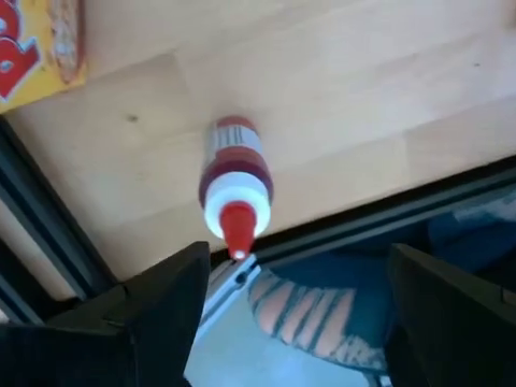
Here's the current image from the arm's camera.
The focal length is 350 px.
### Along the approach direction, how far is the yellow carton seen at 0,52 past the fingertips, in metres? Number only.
0.036

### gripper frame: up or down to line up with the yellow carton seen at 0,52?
up

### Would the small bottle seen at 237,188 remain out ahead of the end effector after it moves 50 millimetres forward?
no

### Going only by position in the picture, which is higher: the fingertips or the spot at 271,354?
the fingertips

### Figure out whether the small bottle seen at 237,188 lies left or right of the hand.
left

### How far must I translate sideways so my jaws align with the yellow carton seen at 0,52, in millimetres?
105 left

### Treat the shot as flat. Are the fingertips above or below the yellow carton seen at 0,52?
below

